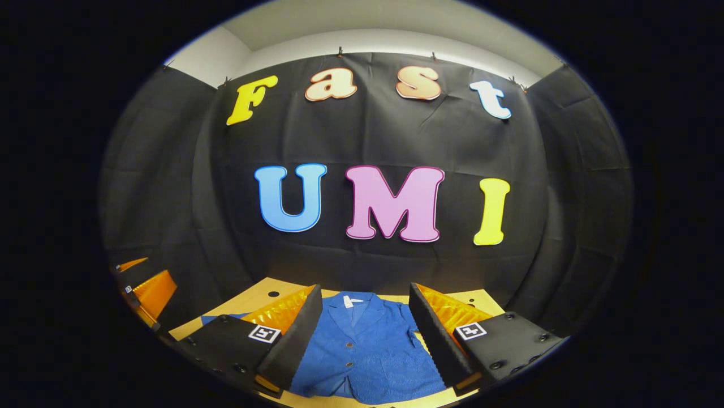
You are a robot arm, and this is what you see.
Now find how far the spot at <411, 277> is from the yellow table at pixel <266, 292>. About 69 centimetres.
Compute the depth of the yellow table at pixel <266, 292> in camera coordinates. About 70 centimetres.
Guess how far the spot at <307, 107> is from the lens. About 69 centimetres.
